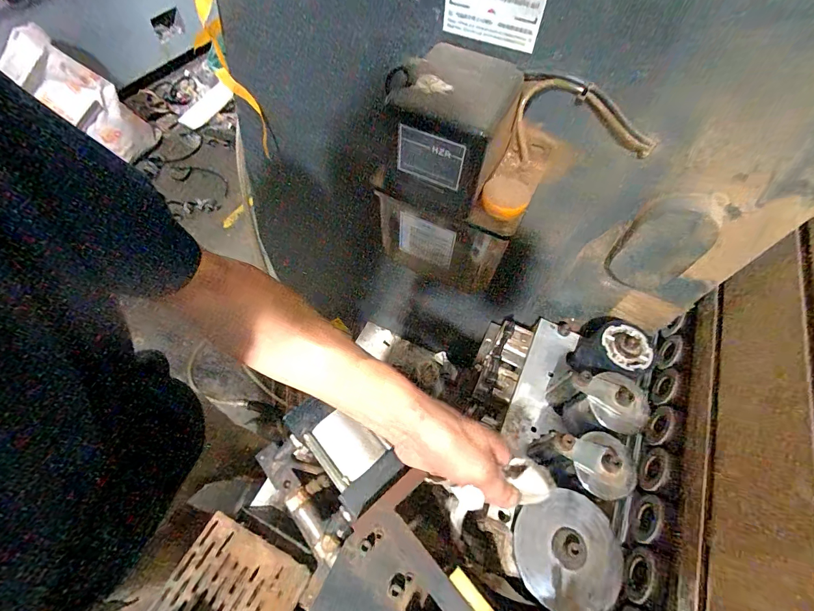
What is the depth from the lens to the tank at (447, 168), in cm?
35.4
